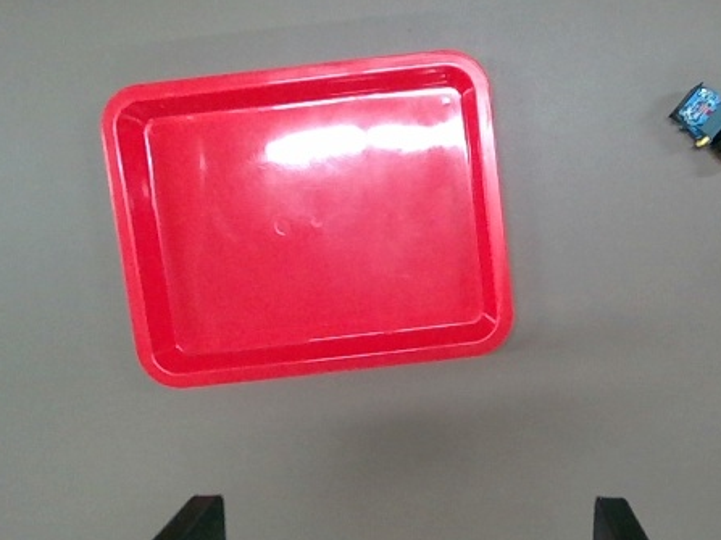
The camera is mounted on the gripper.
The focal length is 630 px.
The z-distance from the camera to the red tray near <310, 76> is 52 centimetres.
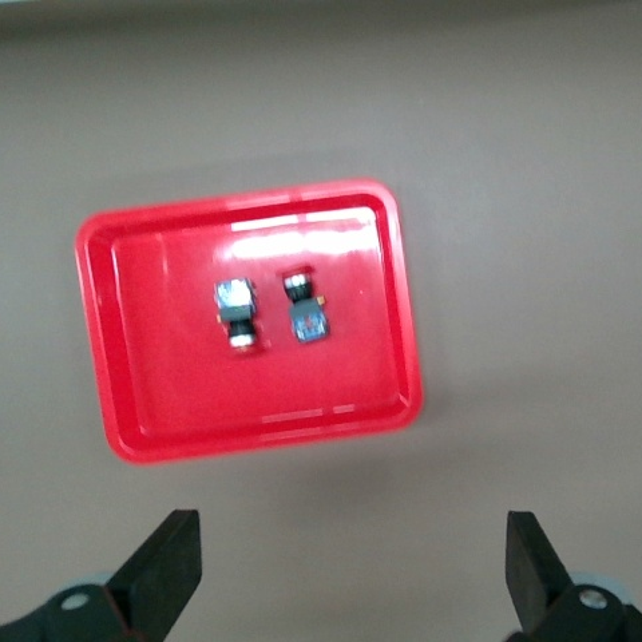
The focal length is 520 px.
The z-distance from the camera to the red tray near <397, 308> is 54 centimetres.
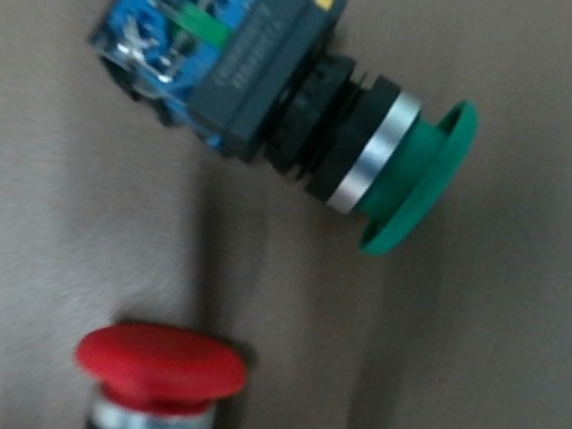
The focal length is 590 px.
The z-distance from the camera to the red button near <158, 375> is 12 centimetres.
